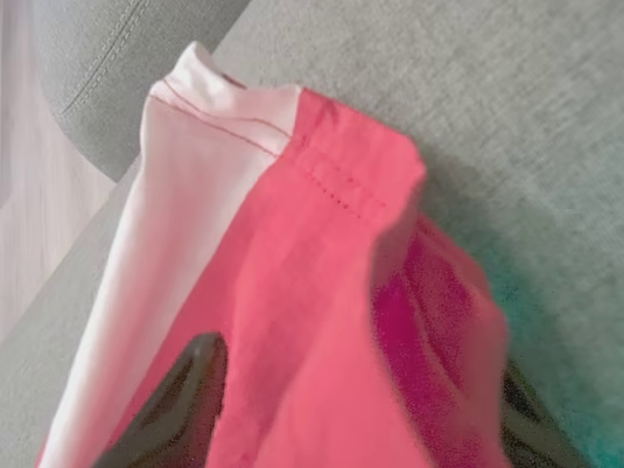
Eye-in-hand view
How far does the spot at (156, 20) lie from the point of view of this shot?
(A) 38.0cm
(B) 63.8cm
(A) 38.0cm
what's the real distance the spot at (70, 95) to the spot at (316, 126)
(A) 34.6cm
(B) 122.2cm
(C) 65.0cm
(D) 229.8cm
(A) 34.6cm
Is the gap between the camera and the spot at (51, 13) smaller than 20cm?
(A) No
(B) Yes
(A) No
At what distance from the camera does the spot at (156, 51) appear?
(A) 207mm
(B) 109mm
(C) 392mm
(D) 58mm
(C) 392mm
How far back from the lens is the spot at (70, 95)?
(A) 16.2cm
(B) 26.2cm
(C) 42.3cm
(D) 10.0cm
(C) 42.3cm
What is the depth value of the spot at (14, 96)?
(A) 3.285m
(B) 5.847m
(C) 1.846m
(C) 1.846m
